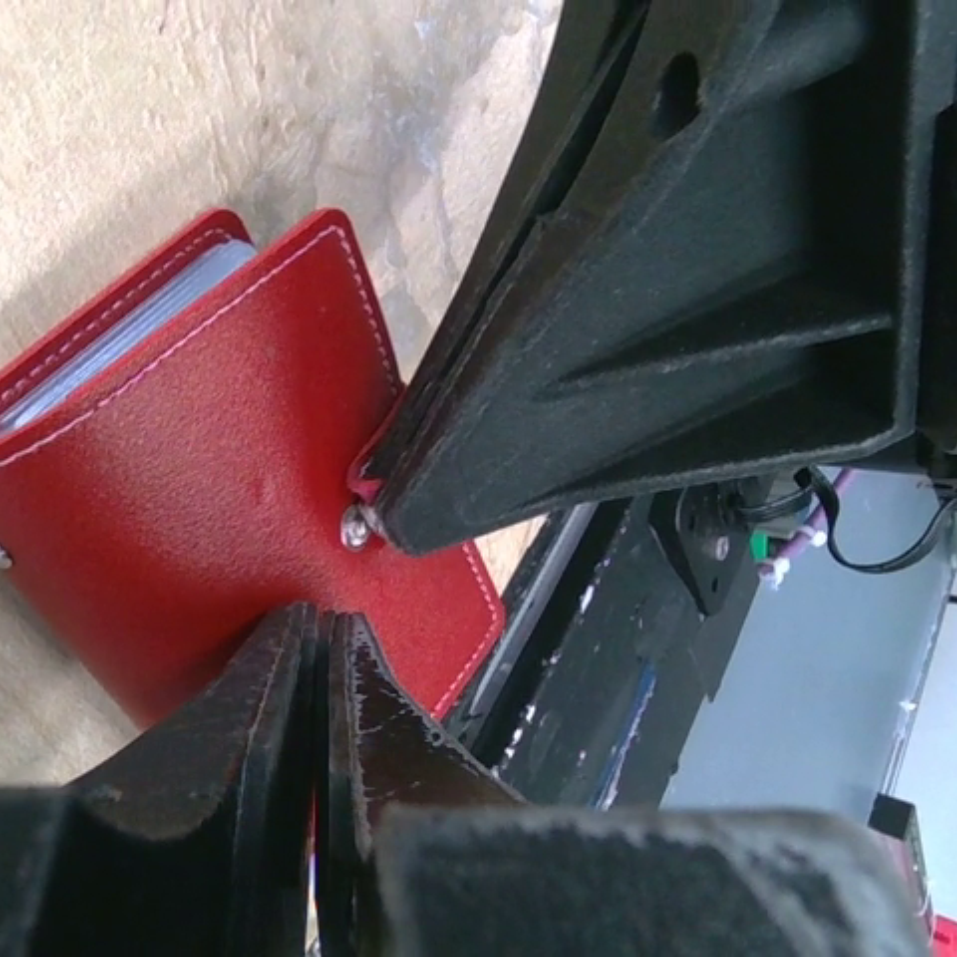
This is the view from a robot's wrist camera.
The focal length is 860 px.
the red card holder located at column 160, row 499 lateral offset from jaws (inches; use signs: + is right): -1
